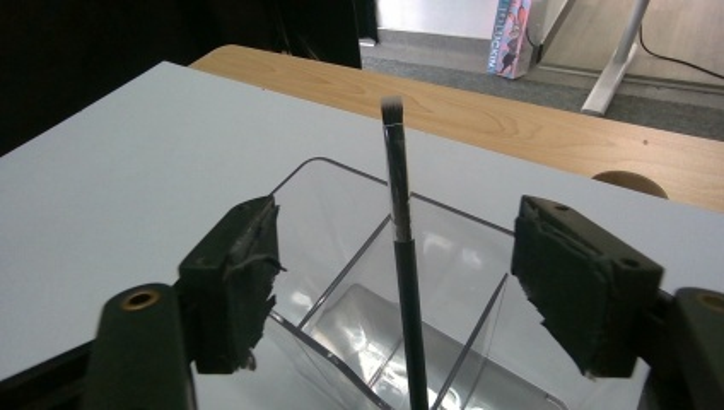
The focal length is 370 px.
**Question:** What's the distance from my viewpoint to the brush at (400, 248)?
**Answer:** Maybe 12.8 cm.

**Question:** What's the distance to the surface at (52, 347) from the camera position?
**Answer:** About 22.9 cm from the camera.

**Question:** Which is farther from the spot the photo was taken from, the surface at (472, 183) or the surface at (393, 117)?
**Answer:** The surface at (472, 183) lies farther out.

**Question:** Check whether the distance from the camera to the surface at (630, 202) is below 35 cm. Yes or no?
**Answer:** yes

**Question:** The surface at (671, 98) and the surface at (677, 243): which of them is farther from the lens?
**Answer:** The surface at (671, 98) is farther.

